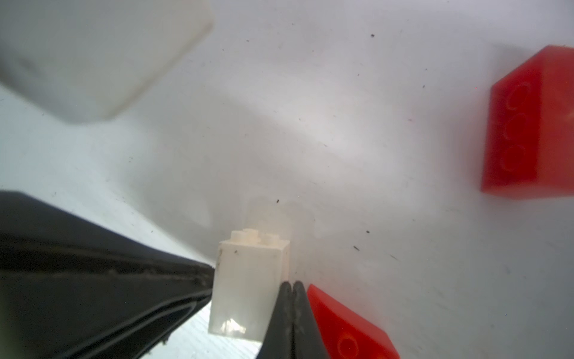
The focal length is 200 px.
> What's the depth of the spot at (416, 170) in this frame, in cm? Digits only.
12.0
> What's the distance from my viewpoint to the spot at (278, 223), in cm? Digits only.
12.5
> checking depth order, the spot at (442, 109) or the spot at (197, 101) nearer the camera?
spot at (442, 109)
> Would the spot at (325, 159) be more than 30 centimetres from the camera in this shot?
no
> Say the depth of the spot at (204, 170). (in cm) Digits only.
13.6
